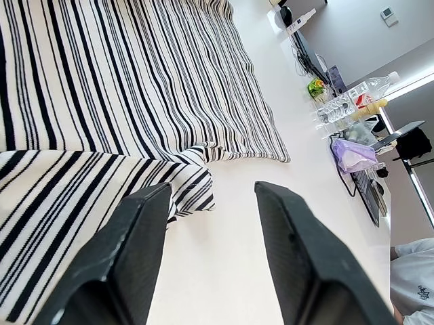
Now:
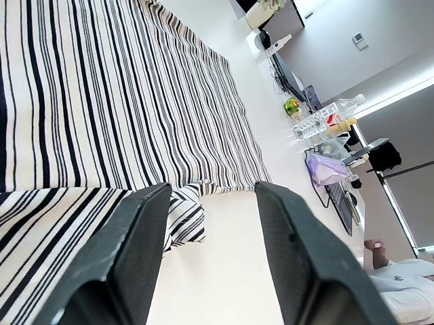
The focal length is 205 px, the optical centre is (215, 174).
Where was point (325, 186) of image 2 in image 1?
[351, 174]
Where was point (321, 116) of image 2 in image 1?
[349, 98]
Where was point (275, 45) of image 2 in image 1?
[298, 21]
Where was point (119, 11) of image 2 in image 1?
out of view
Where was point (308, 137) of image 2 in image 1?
[334, 120]
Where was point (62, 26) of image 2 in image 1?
out of view
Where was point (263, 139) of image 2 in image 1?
[286, 123]
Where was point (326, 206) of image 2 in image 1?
[352, 194]
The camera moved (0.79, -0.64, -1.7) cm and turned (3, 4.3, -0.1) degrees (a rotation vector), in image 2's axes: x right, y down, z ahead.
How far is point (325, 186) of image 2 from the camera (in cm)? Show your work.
Match in image 1: (351, 174)
Lens distortion: small
Corrected for the turn = (351, 174) rotated by (-3, -4.3, 0.1) degrees = (330, 185)
Shift in x = 330 − 325 = 5 px, too small to triangulate
Depth ≈ 77.4 cm
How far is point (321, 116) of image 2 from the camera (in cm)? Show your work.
Match in image 1: (349, 98)
Lens distortion: small
Corrected for the turn = (349, 98) rotated by (-3, -4.3, 0.1) degrees = (326, 113)
Shift in x = 326 − 321 = 5 px, too small to triangulate
Depth ≈ 68.6 cm
